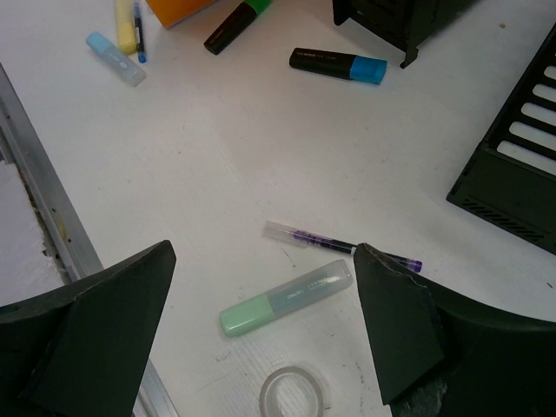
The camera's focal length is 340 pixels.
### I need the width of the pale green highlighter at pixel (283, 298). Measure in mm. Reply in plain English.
To grasp the pale green highlighter at pixel (283, 298), the gripper must open about 24 mm.

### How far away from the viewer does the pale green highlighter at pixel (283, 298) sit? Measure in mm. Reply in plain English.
From the viewpoint of this photo, the pale green highlighter at pixel (283, 298) is 285 mm away.

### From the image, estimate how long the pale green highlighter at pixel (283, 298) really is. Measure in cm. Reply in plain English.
The length of the pale green highlighter at pixel (283, 298) is about 11.6 cm.

